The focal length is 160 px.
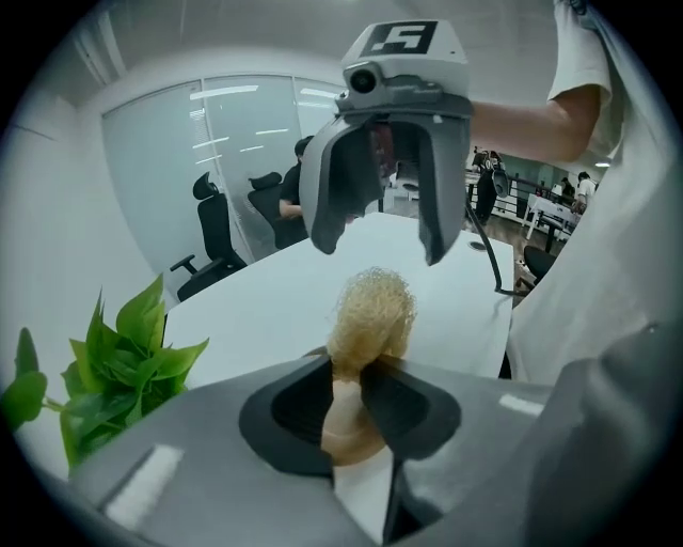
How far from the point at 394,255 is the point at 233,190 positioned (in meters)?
1.884

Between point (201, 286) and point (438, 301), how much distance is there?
1.307 m

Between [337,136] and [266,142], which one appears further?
[266,142]

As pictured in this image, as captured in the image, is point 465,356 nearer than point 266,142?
Yes

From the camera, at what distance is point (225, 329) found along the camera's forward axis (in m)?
0.259

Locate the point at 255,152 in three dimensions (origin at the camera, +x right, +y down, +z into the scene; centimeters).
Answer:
(-97.4, -136.7, 140.5)

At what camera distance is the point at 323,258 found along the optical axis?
430 millimetres

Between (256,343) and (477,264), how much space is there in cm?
50.3

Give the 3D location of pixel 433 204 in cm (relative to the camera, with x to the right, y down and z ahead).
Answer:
(4.1, -3.1, 6.3)

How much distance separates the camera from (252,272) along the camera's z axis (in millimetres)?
414

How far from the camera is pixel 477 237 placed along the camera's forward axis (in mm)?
438

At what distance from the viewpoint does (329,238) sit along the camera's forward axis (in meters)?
0.100

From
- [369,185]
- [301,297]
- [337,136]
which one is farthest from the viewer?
[301,297]

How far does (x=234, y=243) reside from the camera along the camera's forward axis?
164.2 cm

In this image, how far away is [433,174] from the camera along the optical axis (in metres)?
0.063

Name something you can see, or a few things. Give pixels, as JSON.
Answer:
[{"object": "bowl", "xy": [347, 427]}, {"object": "scrubber", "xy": [369, 309]}]

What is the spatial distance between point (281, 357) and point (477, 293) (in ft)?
1.199

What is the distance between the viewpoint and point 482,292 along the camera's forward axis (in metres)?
0.259
